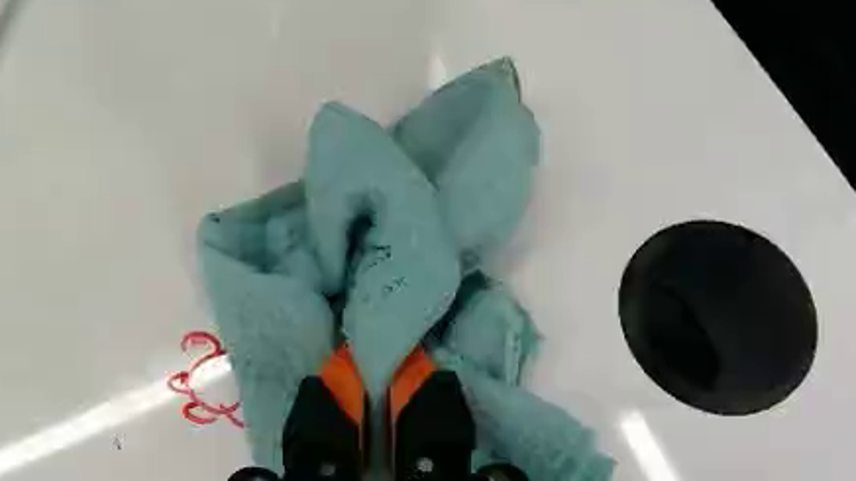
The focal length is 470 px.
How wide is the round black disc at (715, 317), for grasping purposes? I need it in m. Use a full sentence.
Measured across, the round black disc at (715, 317) comes to 0.091 metres.
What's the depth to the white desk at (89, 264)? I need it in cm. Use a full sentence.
The estimated depth of the white desk at (89, 264) from the camera is 23.2 centimetres.
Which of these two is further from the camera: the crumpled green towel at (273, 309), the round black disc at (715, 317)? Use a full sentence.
From the camera's viewpoint, the farther of the crumpled green towel at (273, 309) and the round black disc at (715, 317) is the round black disc.
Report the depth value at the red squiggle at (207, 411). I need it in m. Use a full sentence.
The red squiggle at (207, 411) has a depth from the camera of 0.215 metres.
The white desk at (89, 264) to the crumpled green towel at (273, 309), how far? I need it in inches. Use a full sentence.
From the white desk at (89, 264) to the crumpled green towel at (273, 309) it is 4.5 inches.
